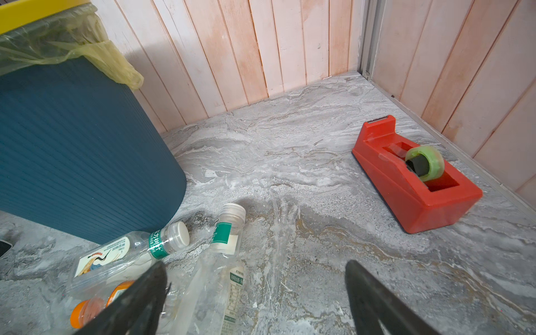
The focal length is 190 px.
Prompt: Swiping the red tape dispenser @ (428,194) toward the gripper: right or left, from the camera's view?
Response: Left

Prompt: If this photo were flipped left-to-right, on which side would the bin @ (92,175) appear, left or right?
Response: Right

Prompt: Because of the bin @ (92,175), which side of the frame is the safe lane, left or right?
Response: Right

